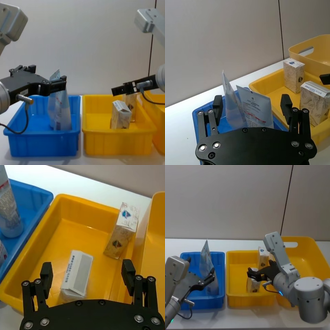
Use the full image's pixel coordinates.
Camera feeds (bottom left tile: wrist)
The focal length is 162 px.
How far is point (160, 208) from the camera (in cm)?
33.2
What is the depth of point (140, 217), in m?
0.425
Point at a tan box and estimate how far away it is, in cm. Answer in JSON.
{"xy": [118, 238], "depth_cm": 29.0}
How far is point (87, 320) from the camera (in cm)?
10.7
